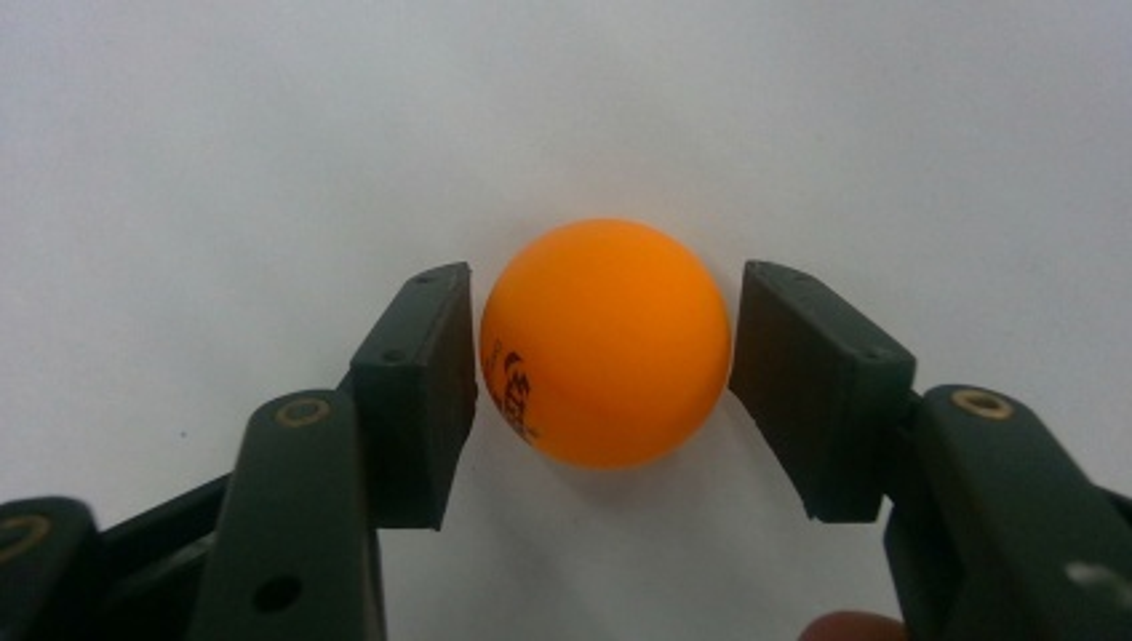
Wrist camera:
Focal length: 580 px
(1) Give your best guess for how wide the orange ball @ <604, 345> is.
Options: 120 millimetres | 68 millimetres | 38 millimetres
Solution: 38 millimetres
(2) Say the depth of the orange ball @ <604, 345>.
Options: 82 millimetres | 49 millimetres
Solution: 82 millimetres
